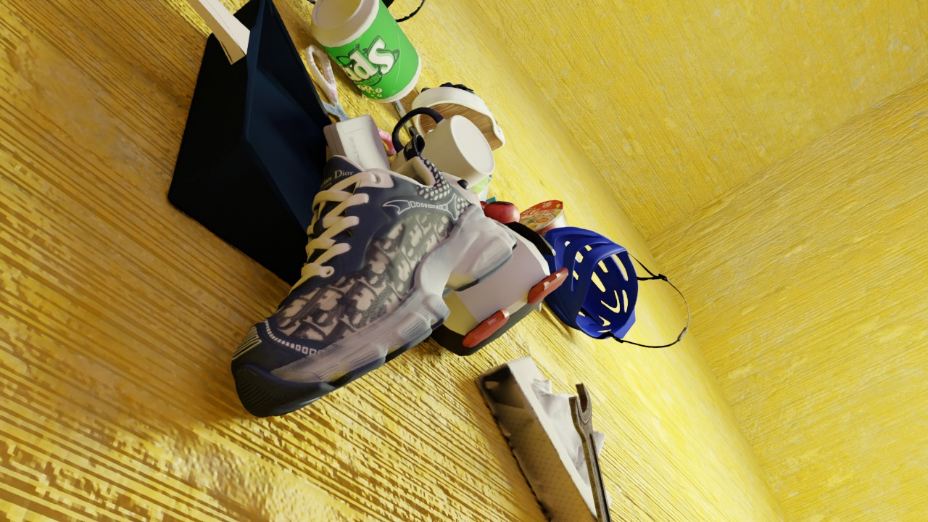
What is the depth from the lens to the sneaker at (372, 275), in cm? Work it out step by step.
Edge pixels: (239, 398), (461, 179)
Real size across the line of sight ~ 21.0 cm
Apparent size = sqrt((461 - 239)**2 + (398 - 179)**2) = 312 px
Focal length ~ 670 px
Depth = focal length * real size / apparent size = 670 * 21.0 / 312 = 45.1 cm
